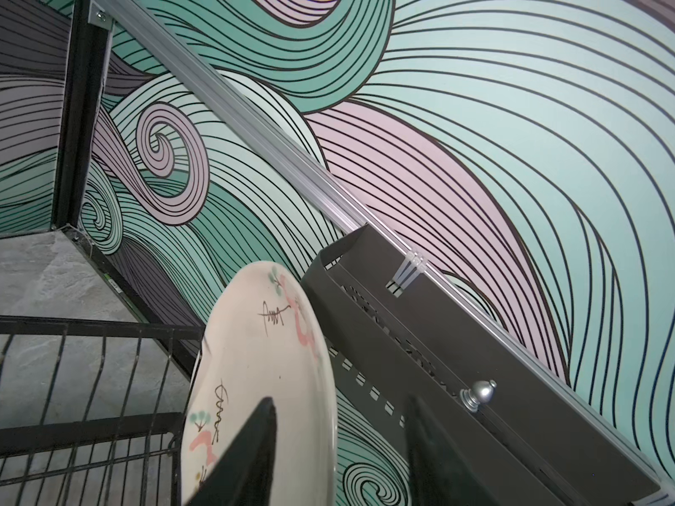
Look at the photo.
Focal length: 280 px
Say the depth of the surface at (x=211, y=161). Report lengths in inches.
I'd estimate 16.0 in.
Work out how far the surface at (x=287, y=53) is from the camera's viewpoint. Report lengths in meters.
About 0.320 m from the camera.
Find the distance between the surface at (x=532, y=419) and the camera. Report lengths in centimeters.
Roughly 27.0 cm from the viewpoint.
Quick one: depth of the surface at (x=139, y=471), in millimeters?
It's about 358 mm away.
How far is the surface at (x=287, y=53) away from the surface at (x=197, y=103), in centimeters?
It comes to 15.4 cm.
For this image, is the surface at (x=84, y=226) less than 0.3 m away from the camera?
no
